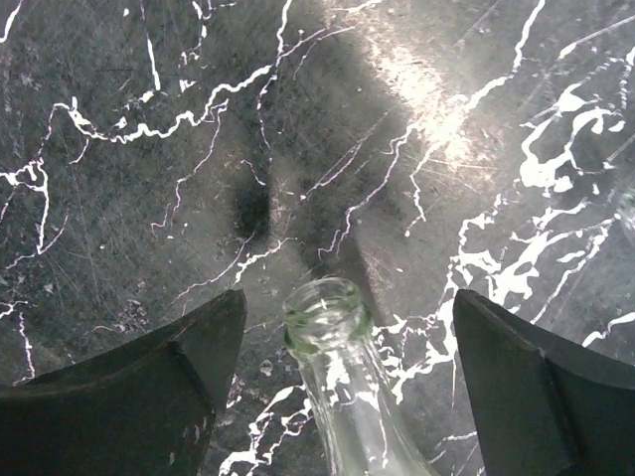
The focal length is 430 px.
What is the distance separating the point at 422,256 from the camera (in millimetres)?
190

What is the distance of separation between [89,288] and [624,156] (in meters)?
0.239

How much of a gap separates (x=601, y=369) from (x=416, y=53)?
128mm

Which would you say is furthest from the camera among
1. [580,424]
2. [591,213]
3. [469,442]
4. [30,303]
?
[469,442]

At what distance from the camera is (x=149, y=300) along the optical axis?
0.658 feet

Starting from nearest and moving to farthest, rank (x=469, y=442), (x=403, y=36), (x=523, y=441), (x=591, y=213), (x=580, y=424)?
(x=580, y=424) → (x=523, y=441) → (x=403, y=36) → (x=591, y=213) → (x=469, y=442)

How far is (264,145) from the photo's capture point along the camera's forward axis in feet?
0.569

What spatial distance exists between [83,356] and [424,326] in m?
0.163

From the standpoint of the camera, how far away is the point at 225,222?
18.6cm

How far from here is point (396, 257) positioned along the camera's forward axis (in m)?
0.190

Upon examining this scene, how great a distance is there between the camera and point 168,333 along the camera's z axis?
10.4 centimetres

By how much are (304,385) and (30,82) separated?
6.74 inches

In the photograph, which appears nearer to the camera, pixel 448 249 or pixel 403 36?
pixel 403 36

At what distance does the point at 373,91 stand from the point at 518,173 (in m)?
0.070

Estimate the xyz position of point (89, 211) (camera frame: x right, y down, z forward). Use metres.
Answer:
(-0.093, -0.011, 0.185)

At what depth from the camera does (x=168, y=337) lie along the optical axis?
10.1 centimetres

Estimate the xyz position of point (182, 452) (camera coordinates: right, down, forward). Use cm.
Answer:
(-3.0, 4.7, 9.7)

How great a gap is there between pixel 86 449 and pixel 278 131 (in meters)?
0.130

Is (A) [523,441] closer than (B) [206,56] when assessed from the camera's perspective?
Yes

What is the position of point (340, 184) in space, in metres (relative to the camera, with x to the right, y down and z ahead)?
(0.010, -0.022, 0.179)

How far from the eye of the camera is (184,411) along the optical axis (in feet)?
0.323

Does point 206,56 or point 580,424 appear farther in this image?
point 206,56

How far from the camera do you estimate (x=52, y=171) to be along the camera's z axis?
17.9 cm
